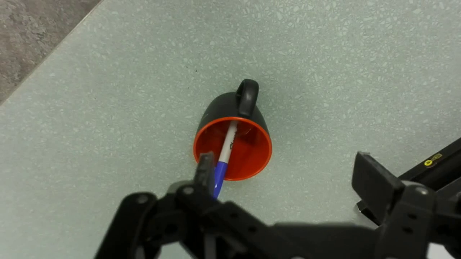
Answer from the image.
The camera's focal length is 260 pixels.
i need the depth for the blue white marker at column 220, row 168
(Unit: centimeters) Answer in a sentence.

From where the picture was taken, the blue white marker at column 220, row 168 is about 30.8 cm away.

